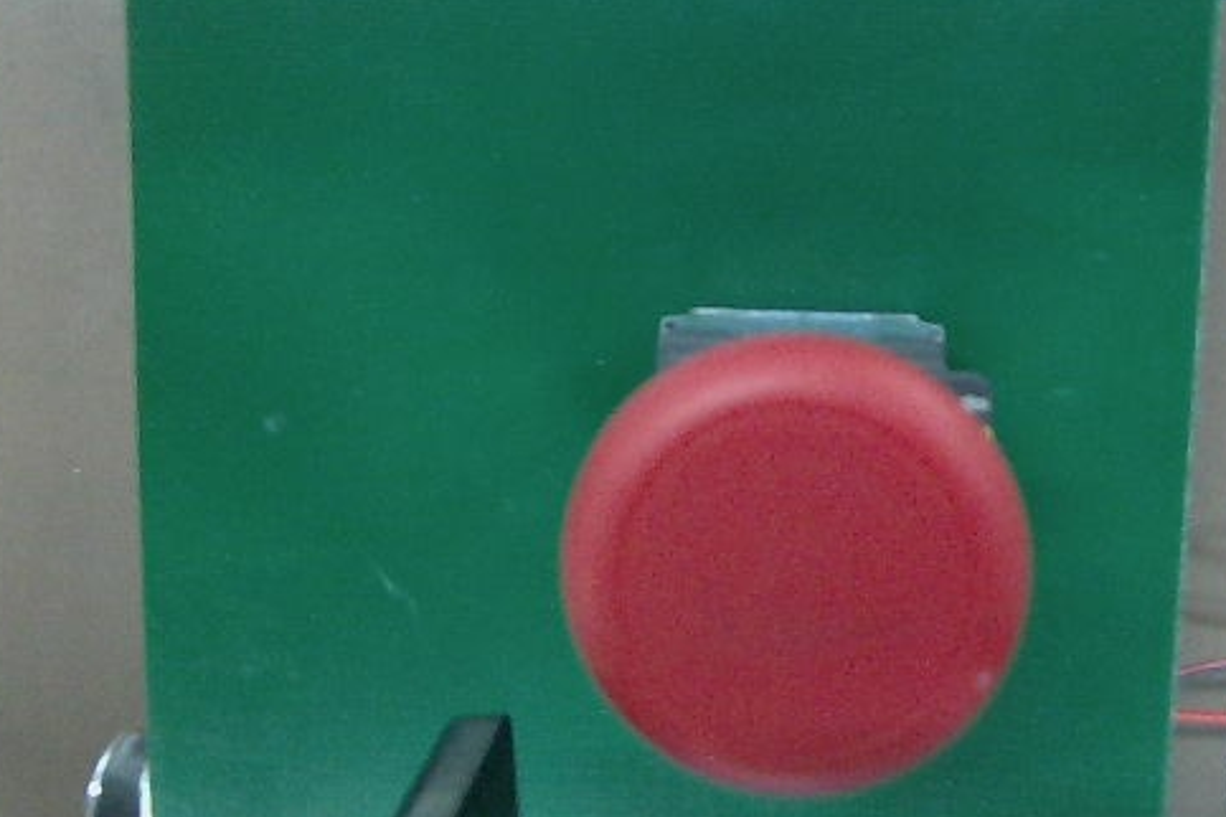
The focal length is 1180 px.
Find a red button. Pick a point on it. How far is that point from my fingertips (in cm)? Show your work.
Where the fingertips would meet: at (866, 734), depth ≈ 16.0 cm
Red button: at (800, 562), depth ≈ 12.9 cm
Ahead = object depth − fingertip depth = 12.9 − 16.0 = -3.1 cm
Right of the fingertips ≈ -0.9 cm
Down from the fingertips ≈ -3.0 cm
Straight-line distance = √(ahead² + right² + down²) = √((-3.1)² + (-0.9)² + (-3.0)²) = 4.4 cm
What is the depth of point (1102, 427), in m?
0.165
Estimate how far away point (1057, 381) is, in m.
0.165
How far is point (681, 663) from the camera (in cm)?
13.1
